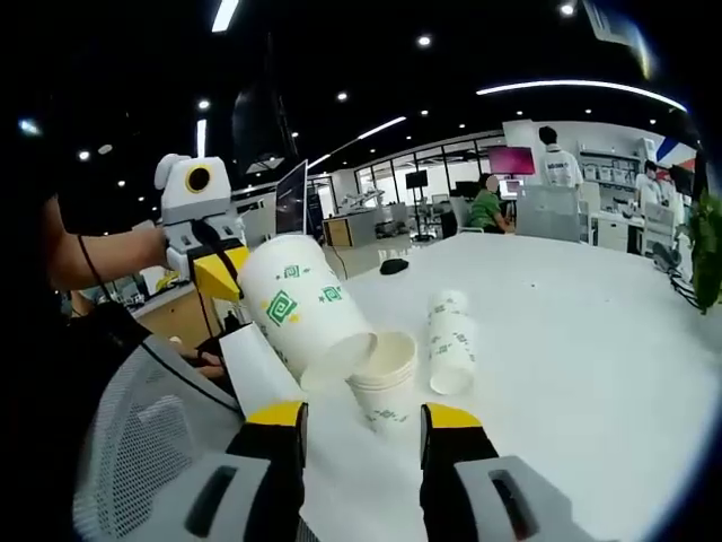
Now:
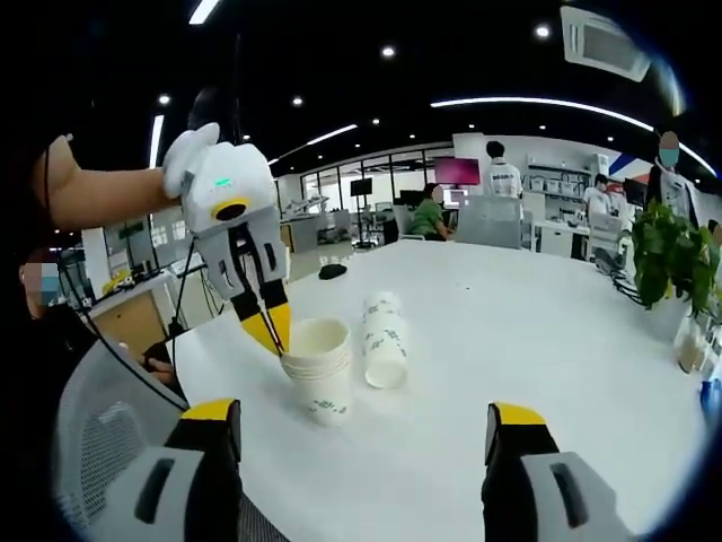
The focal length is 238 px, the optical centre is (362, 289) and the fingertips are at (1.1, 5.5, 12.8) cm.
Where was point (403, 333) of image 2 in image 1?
[471, 336]
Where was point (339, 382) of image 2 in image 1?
[401, 391]
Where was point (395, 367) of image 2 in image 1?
[462, 373]
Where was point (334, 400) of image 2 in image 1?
[395, 409]
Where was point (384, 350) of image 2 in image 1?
[451, 355]
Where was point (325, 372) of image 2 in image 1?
[386, 383]
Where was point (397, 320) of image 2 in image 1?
[465, 321]
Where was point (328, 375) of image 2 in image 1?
[390, 386]
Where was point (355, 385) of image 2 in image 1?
[419, 391]
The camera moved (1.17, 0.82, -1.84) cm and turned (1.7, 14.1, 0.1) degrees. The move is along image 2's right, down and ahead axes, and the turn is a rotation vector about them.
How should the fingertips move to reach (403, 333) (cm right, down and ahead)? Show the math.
In image 1: (471, 336)
Lens distortion: small
Without the rotation = (471, 336) rotated by (-1.7, -14.1, -0.1) degrees = (407, 339)
Shift in y = 339 − 333 = 6 px, too small to triangulate
Depth by eye ≈ 32.1 cm
Right of the camera ≈ 5.6 cm
Down from the camera ≈ 6.1 cm
Offset = (right, down, depth) − fingertips = (5.6, 6.1, 32.1) − (1.1, 5.5, 12.8) = (4.5, 0.6, 19.3) cm
Between the fingers? no
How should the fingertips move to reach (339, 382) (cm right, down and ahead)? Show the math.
In image 1: (401, 391)
Lens distortion: too large to triangulate
Depth by eye ≈ 22.2 cm
Right of the camera ≈ -2.3 cm
Down from the camera ≈ 9.1 cm
Offset = (right, down, depth) − fingertips = (-2.3, 9.1, 22.2) − (1.1, 5.5, 12.8) = (-3.4, 3.6, 9.4) cm
Between the fingers? no
